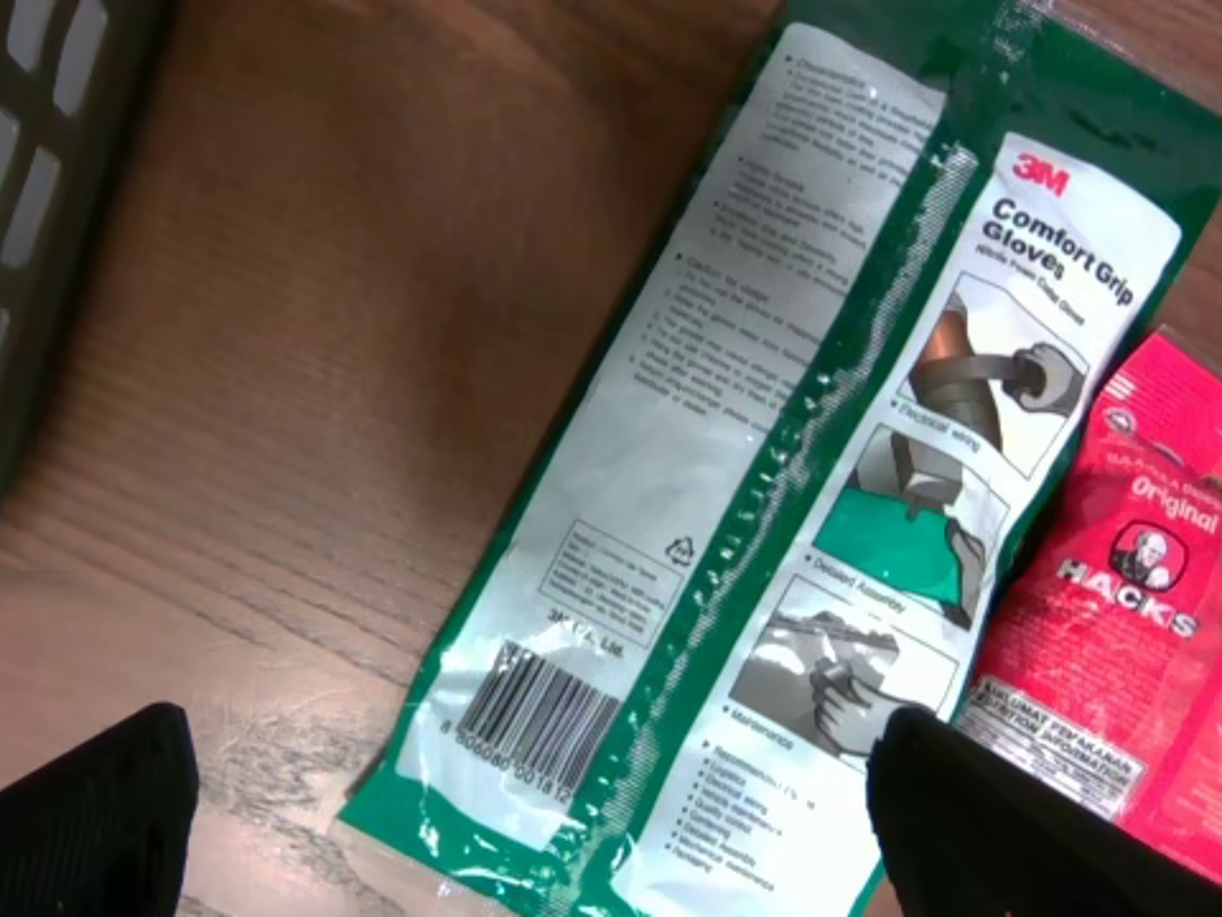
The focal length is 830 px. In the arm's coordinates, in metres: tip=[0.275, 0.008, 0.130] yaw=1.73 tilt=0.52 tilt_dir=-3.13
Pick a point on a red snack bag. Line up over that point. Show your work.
Red snack bag: pixel (1151, 699)
Spot straight below the gripper: (481, 608)
Offset right in the image ≈ 0.174 m
Offset up in the image ≈ -0.020 m
Image right, in the arm's axes = (cos(yaw), sin(yaw)) = (cos(1.73), sin(1.73)) = (-0.159, 0.987)
Image up, in the arm's axes = (-sin(yaw), cos(yaw)) = (-0.987, -0.159)
Move = offset right × image right + offset up × image up = 0.174 × (-0.159, 0.987) + (-0.020) × (-0.987, -0.159) = (-0.008, 0.175) m
Goal = tip + move = (0.275, 0.008) + (-0.008, 0.175) = (0.267, 0.183) m
Length of the move = √((-0.008)² + 0.175²) = 0.175 m
Lined up before moving (within 0.02 m)? 0.175 ≥ 0.02, so no
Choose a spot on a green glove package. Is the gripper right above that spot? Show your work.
Green glove package: pixel (915, 263)
Spot straight below the gripper: (481, 608)
Offset right in the image ≈ 0.118 m
Offset up in the image ≈ 0.097 m
Image right, in the arm's axes = (cos(yaw), sin(yaw)) = (cos(1.73), sin(1.73)) = (-0.159, 0.987)
Image up, in the arm's axes = (-sin(yaw), cos(yaw)) = (-0.987, -0.159)
Move = offset right × image right + offset up × image up = 0.118 × (-0.159, 0.987) + 0.097 × (-0.987, -0.159) = (-0.115, 0.101) m
Goal = tip + move = (0.275, 0.008) + (-0.115, 0.101) = (0.160, 0.109) m
Length of the move = √((-0.115)² + 0.101²) = 0.153 m
Lined up (within 0.02 m)? 0.153 ≥ 0.02, so no
